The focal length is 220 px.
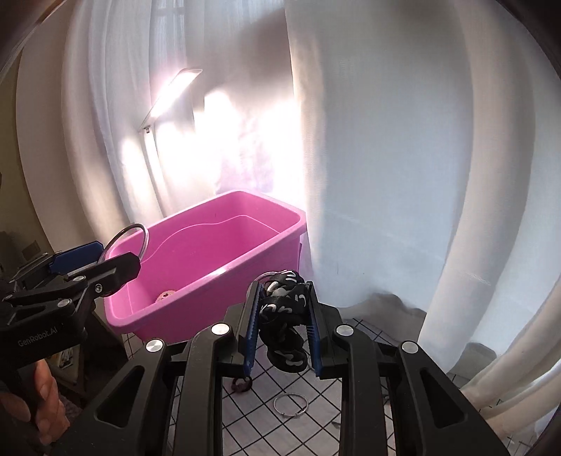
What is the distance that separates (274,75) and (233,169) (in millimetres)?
228

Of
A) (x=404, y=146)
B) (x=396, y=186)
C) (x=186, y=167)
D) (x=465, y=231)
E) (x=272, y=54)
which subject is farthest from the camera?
(x=186, y=167)

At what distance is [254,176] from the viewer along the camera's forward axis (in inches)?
18.36

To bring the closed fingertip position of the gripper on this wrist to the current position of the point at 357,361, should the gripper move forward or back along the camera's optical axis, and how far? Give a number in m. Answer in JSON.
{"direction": "back", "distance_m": 0.069}

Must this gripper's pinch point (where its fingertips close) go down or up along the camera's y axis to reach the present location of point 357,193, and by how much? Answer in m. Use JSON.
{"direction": "up", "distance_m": 0.092}

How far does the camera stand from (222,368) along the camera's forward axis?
64 millimetres

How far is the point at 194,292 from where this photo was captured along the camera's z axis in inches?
9.60

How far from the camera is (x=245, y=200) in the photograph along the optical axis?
1.640 ft

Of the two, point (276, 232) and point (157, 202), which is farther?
point (157, 202)

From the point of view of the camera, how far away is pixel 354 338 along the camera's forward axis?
0.232 feet

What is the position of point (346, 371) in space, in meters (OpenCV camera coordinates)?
(0.022, 0.046, 0.064)

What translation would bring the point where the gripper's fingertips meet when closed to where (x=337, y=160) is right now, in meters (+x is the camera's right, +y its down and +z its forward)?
(0.059, -0.124, 0.095)

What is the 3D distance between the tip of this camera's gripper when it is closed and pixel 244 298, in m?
0.23

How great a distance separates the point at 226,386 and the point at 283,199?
0.38 meters

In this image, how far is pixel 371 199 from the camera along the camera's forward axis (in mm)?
255

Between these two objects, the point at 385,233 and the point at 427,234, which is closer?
the point at 427,234

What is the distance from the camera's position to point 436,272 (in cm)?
25.4

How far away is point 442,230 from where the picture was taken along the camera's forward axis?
230 millimetres

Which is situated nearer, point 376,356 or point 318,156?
point 376,356

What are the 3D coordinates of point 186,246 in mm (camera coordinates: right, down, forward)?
(-222, 16, 467)

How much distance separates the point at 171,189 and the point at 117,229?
22.8 centimetres

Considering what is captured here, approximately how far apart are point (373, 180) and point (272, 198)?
0.24 meters

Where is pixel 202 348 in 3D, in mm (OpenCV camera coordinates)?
(-28, 38, 65)

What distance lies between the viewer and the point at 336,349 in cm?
7.1

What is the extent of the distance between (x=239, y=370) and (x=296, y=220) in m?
0.33

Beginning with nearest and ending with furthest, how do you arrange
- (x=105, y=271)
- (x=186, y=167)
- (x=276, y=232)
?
(x=105, y=271) → (x=276, y=232) → (x=186, y=167)

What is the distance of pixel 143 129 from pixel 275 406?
70.3 cm
